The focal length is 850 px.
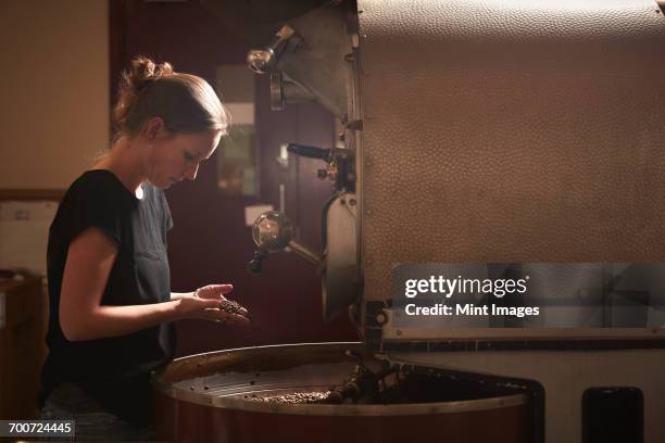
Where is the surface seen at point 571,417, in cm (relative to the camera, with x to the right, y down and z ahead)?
(39, 32, 137)

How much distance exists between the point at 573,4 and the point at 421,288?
1.85 ft

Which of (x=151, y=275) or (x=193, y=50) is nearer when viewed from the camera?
(x=151, y=275)

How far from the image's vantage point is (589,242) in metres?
1.36

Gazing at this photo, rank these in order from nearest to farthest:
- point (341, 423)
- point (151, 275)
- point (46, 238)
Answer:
point (341, 423), point (151, 275), point (46, 238)

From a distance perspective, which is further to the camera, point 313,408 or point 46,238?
point 46,238

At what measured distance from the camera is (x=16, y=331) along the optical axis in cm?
366

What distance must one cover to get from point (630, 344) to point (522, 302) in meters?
0.20

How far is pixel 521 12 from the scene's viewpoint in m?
1.43

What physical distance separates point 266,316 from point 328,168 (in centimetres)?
271

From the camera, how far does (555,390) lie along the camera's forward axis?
1365 mm

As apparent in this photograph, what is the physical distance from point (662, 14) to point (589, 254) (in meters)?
0.45

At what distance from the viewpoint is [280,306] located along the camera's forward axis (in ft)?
13.4

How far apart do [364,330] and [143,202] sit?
496 mm

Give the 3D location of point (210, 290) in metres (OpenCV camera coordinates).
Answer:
(-0.22, 0.13, 1.55)

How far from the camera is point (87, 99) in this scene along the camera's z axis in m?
4.02

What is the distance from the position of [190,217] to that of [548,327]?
291 centimetres

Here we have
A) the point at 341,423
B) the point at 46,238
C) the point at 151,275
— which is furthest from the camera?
the point at 46,238

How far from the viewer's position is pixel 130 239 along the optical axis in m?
1.49

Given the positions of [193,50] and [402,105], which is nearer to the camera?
[402,105]

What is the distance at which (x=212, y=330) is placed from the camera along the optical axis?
4020 millimetres

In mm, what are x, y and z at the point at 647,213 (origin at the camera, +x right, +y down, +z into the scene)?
(507, -13, 1363)

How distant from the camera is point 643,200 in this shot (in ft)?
4.47
